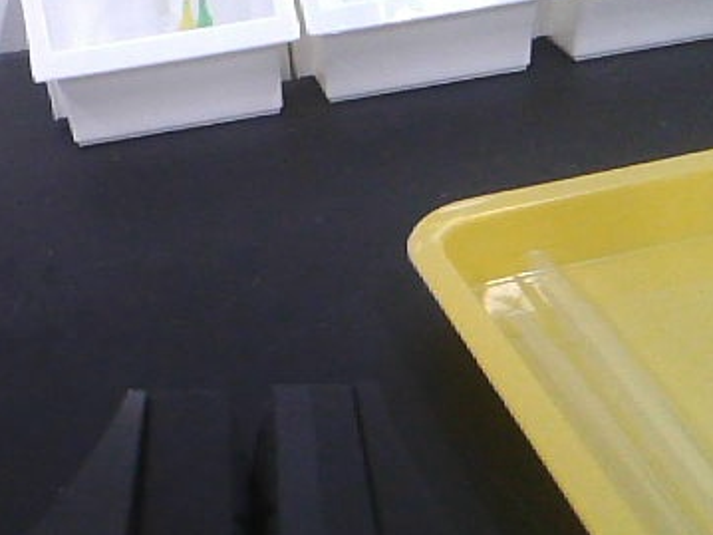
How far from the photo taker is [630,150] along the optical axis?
53.5 centimetres

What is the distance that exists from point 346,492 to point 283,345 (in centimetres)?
31.5

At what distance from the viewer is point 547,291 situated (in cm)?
42.8

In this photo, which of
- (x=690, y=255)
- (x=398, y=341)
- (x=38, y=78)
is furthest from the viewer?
(x=38, y=78)

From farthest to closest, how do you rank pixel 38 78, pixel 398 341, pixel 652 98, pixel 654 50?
pixel 654 50 > pixel 652 98 > pixel 38 78 > pixel 398 341

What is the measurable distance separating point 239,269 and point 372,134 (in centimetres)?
15.1

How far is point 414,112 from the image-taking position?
59.3 centimetres

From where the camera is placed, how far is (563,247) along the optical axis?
43.8 cm

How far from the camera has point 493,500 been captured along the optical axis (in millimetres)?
331

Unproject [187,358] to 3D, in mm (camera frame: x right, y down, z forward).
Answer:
(-70, 38, 405)

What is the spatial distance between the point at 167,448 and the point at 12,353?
0.340 metres

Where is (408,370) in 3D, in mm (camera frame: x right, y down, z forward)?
(20, 40, 388)

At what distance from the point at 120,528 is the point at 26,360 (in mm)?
349

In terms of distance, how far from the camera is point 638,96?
1.936 feet

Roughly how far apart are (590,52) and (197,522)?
0.593 m

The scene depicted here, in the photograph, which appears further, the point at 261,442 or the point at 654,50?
the point at 654,50

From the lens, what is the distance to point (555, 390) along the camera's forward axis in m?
0.374

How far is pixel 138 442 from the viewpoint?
0.102 m

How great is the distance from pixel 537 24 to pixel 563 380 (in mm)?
344

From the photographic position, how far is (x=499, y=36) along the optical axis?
61.2cm

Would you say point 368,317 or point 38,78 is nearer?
point 368,317

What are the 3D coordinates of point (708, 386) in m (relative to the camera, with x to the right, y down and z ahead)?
(0.126, 0.043, 0.378)

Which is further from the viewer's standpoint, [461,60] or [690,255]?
[461,60]
